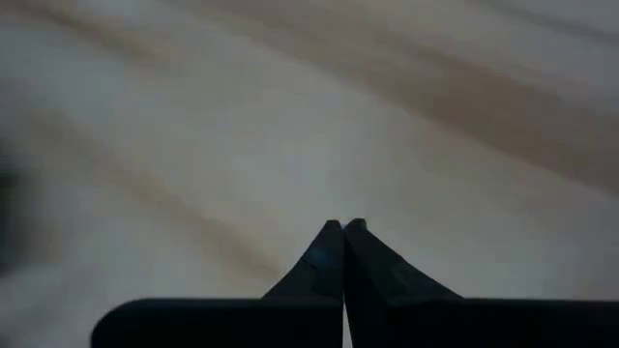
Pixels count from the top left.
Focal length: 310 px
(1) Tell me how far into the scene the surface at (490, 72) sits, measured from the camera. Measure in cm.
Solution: 12 cm
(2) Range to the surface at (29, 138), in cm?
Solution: 26 cm
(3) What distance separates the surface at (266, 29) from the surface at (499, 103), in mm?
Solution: 113 mm
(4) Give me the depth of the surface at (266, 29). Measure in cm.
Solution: 16 cm
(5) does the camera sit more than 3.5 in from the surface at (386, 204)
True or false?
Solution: true
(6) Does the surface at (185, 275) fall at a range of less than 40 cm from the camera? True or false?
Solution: true
